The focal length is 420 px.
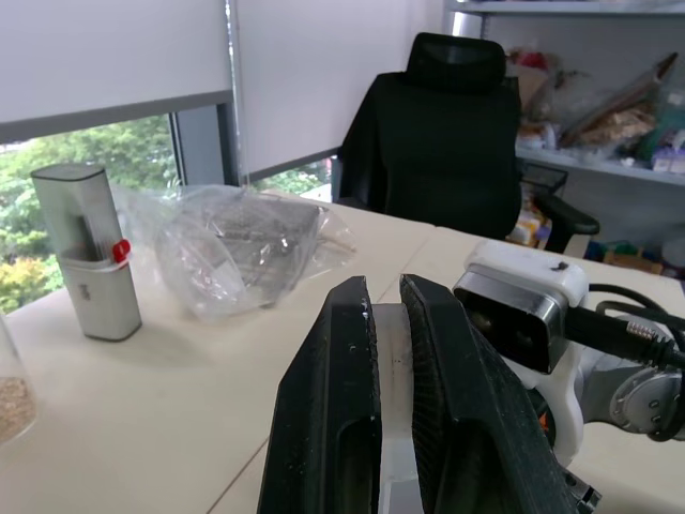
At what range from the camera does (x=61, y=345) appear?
0.447 meters

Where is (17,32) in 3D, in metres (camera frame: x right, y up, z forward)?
(-0.479, 0.336, 0.614)

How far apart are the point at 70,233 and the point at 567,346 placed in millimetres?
434

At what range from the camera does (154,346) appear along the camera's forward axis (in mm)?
458

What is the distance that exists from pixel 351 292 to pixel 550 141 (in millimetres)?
1656

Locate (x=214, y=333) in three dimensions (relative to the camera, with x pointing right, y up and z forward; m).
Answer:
(-0.146, -0.084, 0.481)

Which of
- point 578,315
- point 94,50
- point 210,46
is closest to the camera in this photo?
point 578,315

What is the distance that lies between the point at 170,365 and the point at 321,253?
0.261 meters

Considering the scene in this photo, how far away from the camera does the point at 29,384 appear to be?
36.9cm

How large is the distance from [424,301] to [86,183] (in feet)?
1.365

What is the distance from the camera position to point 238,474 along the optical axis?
1.081ft

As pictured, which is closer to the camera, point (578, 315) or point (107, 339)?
point (578, 315)

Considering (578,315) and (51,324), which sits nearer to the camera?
(578,315)

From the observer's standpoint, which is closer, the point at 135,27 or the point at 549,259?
the point at 549,259

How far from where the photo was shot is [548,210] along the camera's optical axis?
1151 millimetres

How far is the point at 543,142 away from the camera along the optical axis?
1512 millimetres

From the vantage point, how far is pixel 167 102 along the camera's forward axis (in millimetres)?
845

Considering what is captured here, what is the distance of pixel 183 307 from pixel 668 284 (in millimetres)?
692

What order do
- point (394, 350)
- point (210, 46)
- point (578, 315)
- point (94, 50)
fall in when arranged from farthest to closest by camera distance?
1. point (210, 46)
2. point (94, 50)
3. point (578, 315)
4. point (394, 350)

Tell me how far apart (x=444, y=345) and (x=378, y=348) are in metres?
0.019

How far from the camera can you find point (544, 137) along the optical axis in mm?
1506

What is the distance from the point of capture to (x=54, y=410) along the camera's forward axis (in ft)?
1.231

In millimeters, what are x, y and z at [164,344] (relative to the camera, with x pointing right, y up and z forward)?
(-196, -92, 460)
